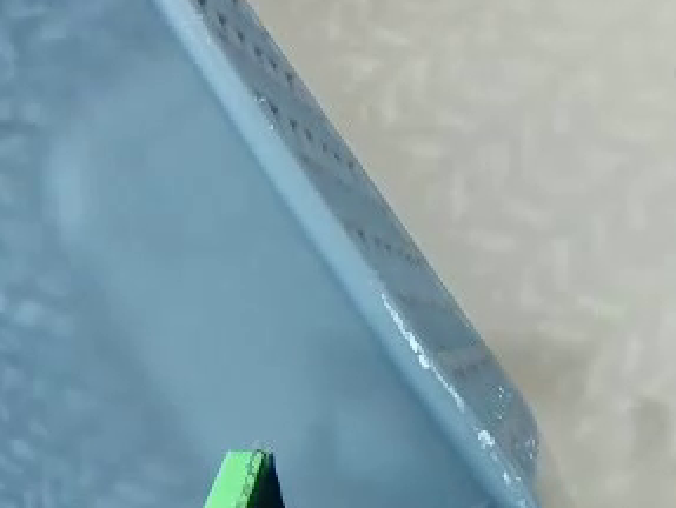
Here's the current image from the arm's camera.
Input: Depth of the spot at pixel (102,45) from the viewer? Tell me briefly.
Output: From the viewpoint of this photo, the spot at pixel (102,45) is 11.5 in away.
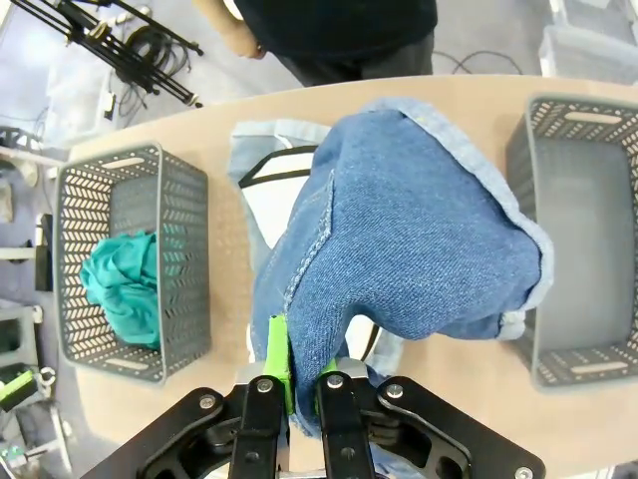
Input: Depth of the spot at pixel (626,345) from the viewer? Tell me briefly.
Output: From the viewpoint of this photo, the spot at pixel (626,345) is 13.8 in away.
